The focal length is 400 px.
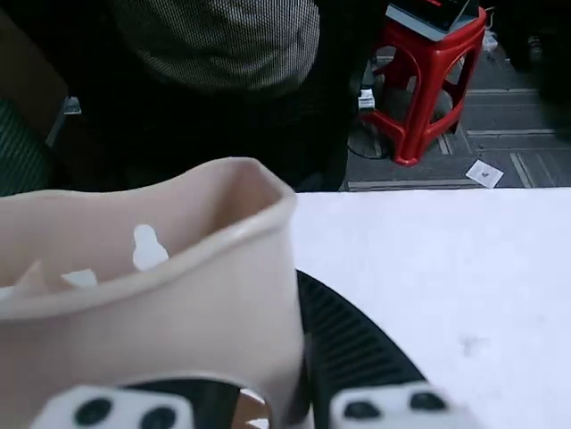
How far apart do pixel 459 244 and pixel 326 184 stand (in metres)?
0.397

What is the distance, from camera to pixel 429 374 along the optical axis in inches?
12.42

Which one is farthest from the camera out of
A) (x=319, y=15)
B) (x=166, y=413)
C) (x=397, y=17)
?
(x=397, y=17)

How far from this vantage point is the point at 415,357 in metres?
0.323

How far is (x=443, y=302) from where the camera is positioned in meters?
0.347

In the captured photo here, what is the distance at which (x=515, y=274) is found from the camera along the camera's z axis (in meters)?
0.359

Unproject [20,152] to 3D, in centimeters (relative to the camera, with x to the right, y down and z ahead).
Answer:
(-68.6, -15.6, 101.0)

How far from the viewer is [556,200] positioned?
1.316 ft

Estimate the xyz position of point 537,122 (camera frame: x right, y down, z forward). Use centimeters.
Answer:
(74.7, -28.2, 124.0)

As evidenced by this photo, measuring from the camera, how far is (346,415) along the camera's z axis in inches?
3.00

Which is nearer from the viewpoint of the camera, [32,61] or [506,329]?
[506,329]

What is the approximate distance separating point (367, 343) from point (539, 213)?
0.372 metres

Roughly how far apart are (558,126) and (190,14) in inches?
47.82

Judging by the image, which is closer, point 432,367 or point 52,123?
point 432,367

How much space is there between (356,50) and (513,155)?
2.754ft

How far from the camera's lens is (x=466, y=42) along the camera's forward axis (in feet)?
3.268

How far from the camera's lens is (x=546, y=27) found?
132.3 centimetres

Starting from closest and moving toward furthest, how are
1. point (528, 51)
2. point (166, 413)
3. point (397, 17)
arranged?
point (166, 413) → point (397, 17) → point (528, 51)

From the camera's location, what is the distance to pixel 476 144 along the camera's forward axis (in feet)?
3.916

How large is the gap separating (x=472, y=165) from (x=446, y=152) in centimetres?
8.1

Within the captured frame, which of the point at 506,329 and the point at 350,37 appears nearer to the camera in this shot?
the point at 506,329

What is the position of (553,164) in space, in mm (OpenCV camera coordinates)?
(738, -144, 1149)

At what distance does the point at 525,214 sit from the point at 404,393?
14.75 inches
